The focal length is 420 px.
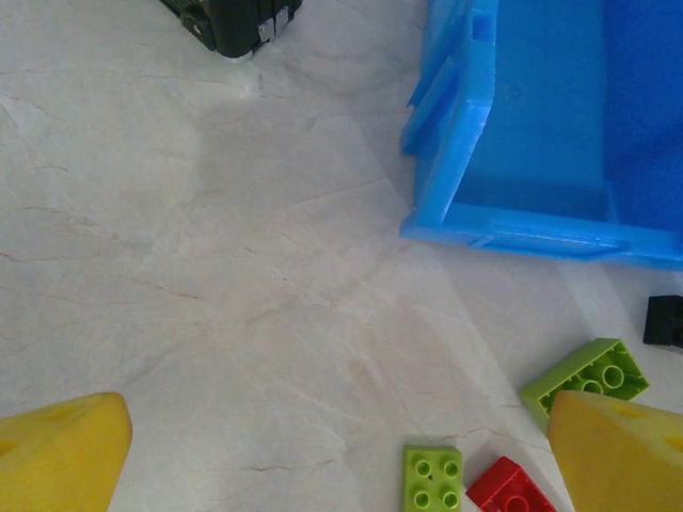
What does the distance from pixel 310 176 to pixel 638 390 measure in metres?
0.229

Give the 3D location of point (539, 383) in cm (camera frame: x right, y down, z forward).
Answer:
(12.1, 7.5, 24.7)

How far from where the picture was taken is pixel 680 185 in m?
0.226

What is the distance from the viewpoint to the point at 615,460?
0.073 meters

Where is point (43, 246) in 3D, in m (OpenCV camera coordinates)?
(-0.167, -0.006, 0.237)

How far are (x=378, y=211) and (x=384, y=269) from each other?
0.036 m

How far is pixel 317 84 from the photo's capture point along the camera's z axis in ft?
0.878

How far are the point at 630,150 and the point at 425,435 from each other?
0.217m

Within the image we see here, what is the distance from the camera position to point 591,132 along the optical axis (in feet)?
0.914

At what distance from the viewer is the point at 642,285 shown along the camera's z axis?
270mm

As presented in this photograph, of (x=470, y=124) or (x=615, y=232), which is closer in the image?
(x=470, y=124)

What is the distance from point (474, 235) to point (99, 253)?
208mm

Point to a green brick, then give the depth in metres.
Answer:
(587, 379), 0.238 metres

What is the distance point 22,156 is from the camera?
243 mm

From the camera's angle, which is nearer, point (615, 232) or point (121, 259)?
point (615, 232)

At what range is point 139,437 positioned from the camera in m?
0.227

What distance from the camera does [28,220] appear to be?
238 mm

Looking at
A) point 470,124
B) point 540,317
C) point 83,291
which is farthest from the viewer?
point 540,317
